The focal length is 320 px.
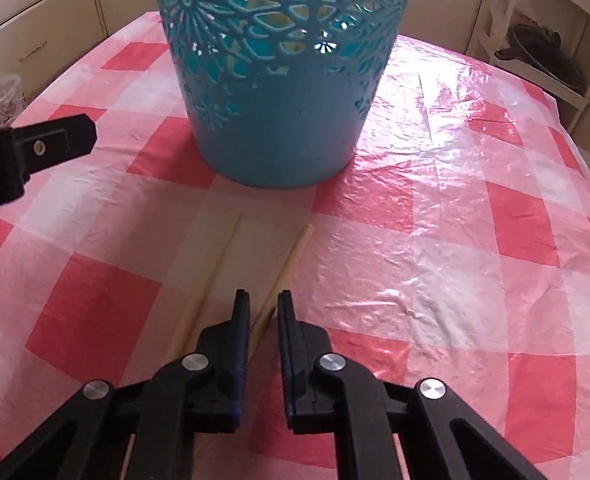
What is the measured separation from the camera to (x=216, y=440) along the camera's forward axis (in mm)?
100

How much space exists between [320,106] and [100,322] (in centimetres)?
13.4

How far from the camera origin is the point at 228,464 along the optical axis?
0.095 m

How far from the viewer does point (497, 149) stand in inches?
8.14

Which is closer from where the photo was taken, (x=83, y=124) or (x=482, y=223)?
(x=83, y=124)

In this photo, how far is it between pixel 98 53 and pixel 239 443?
348mm

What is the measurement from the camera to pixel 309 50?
9.8 cm

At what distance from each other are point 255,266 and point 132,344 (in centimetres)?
6.5

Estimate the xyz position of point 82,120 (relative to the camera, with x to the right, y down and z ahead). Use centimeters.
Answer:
(-9.0, -5.0, 10.7)

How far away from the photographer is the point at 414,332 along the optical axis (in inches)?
5.15

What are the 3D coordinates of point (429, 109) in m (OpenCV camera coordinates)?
(0.110, -0.101, 0.224)

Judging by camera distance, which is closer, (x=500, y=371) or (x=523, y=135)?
(x=500, y=371)

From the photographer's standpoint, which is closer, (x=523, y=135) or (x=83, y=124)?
(x=83, y=124)

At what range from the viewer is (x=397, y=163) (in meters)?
0.187

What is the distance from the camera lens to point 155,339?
0.119m

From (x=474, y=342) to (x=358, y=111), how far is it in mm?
121

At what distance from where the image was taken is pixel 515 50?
564 millimetres
